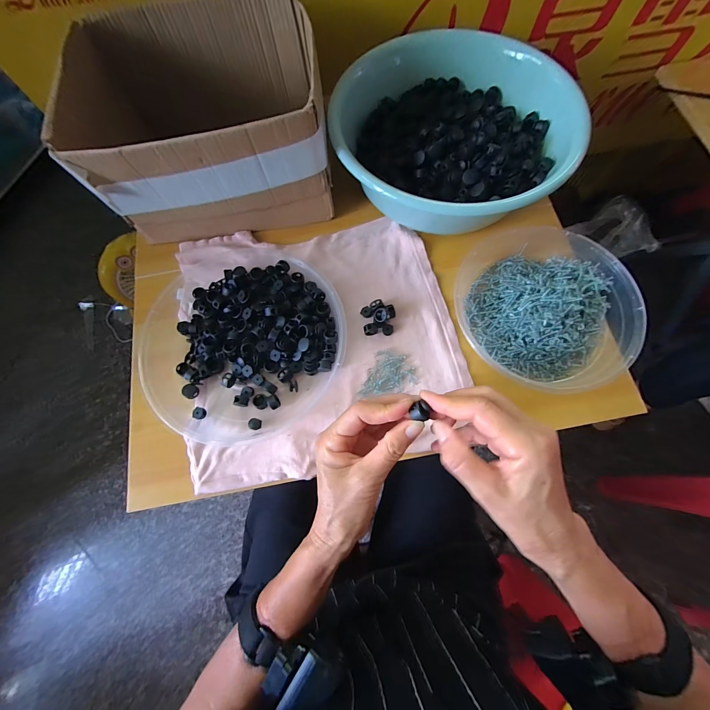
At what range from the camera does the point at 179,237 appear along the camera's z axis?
43.1cm

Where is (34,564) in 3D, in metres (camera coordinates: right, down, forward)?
(-0.802, 0.524, 0.769)

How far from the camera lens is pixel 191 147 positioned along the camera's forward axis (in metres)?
0.302

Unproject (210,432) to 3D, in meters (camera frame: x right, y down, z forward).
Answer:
(-0.166, 0.089, 0.353)

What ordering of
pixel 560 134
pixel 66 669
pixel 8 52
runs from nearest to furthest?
pixel 560 134, pixel 8 52, pixel 66 669

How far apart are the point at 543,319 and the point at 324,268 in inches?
10.56

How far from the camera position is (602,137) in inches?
27.80

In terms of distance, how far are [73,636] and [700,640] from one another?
4.710 feet

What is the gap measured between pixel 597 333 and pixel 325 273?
1.131 ft

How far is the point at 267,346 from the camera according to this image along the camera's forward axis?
364mm

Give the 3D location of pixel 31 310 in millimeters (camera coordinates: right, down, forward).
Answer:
(-1002, -137, 952)

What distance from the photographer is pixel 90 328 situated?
96.8 cm

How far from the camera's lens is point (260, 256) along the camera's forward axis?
413mm

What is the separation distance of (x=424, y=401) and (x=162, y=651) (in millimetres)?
948

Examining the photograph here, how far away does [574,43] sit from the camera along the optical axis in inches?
19.74

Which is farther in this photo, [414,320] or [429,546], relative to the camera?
[429,546]

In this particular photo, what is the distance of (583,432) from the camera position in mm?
791

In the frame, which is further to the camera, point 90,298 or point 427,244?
point 90,298

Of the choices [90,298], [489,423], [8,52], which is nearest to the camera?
[489,423]

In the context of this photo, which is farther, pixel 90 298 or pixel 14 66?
pixel 90 298

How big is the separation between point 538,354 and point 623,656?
0.830 feet

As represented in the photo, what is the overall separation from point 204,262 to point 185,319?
0.079 meters

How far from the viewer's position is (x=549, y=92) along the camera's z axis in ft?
1.273
